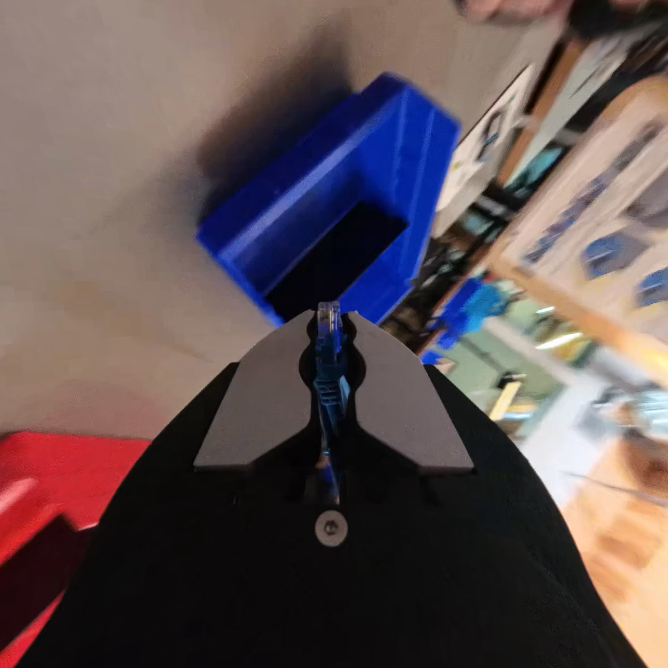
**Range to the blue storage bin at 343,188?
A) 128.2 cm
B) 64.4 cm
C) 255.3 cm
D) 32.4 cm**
D

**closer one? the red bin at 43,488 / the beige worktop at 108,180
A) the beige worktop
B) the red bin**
A

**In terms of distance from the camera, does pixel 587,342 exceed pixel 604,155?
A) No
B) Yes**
B

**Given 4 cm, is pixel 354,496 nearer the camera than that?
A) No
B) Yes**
A

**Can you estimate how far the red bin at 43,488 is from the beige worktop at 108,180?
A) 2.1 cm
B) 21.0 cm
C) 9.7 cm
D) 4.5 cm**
B

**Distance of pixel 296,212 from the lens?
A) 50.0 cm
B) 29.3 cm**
B

